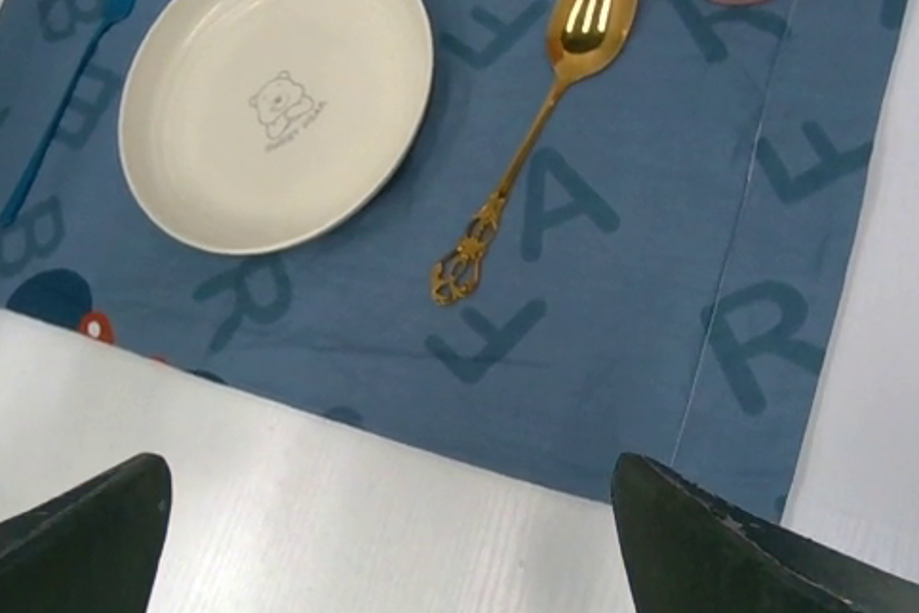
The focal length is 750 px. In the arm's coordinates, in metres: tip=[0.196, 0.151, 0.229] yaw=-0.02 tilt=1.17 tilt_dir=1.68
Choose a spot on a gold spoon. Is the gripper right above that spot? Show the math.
Gold spoon: at (594, 8)
Spot straight below the gripper: (531, 533)
Offset right in the picture: about 0.048 m
Offset up in the picture: about 0.257 m
Picture right, in the arm's axes = (cos(yaw), sin(yaw)) = (cos(-0.02), sin(-0.02)) = (1.000, -0.020)
Picture up, in the arm's axes = (-sin(yaw), cos(yaw)) = (0.020, 1.000)
Move = offset right * picture right + offset up * picture up = 0.048 * (1.000, -0.020) + 0.257 * (0.020, 1.000) = (0.053, 0.256) m
New position = tip + move = (0.196, 0.151) + (0.053, 0.256) = (0.249, 0.407) m
Length of the move = sqrt(0.053^2 + 0.256^2) = 0.261 m
Lined up (within 0.02 m)? 0.261 >= 0.02, so no
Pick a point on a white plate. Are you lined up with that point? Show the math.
White plate: at (278, 84)
Spot straight below the gripper: (531, 533)
Offset right in the picture: about -0.137 m
Offset up in the picture: about 0.262 m
Picture right, in the arm's axes = (cos(yaw), sin(yaw)) = (cos(-0.02), sin(-0.02)) = (1.000, -0.020)
Picture up, in the arm's axes = (-sin(yaw), cos(yaw)) = (0.020, 1.000)
Move = offset right * picture right + offset up * picture up = -0.137 * (1.000, -0.020) + 0.262 * (0.020, 1.000) = (-0.132, 0.265) m
New position = tip + move = (0.196, 0.151) + (-0.132, 0.265) = (0.064, 0.416) m
Length of the move = sqrt((-0.132)^2 + 0.265^2) = 0.296 m
Lined up (within 0.02 m)? 0.296 >= 0.02, so no
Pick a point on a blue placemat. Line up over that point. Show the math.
Blue placemat: at (649, 316)
Spot straight below the gripper: (531, 533)
Offset right in the picture: about 0.061 m
Offset up in the picture: about 0.099 m
Picture right, in the arm's axes = (cos(yaw), sin(yaw)) = (cos(-0.02), sin(-0.02)) = (1.000, -0.020)
Picture up, in the arm's axes = (-sin(yaw), cos(yaw)) = (0.020, 1.000)
Move = offset right * picture right + offset up * picture up = 0.061 * (1.000, -0.020) + 0.099 * (0.020, 1.000) = (0.063, 0.098) m
New position = tip + move = (0.196, 0.151) + (0.063, 0.098) = (0.259, 0.249) m
Length of the move = sqrt(0.063^2 + 0.098^2) = 0.117 m
Lined up before the move (within 0.02 m)? 0.117 >= 0.02, so no
